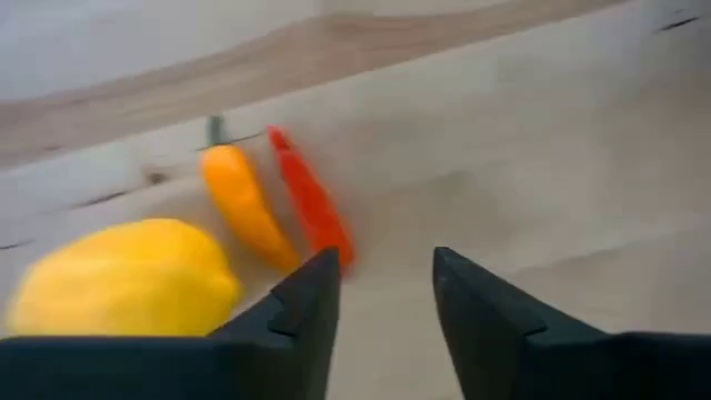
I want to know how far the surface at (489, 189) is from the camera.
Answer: 139 millimetres or so.
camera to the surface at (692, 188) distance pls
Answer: Looks like 138 millimetres.
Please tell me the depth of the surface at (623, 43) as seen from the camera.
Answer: The camera is 130 millimetres from the surface at (623, 43).
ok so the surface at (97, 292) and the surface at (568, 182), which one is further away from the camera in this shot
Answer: The surface at (568, 182), I'd say.
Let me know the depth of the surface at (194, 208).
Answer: It's 142 millimetres away.
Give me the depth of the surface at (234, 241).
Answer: I'd say 142 millimetres.
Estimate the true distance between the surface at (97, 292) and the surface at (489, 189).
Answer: 134 millimetres
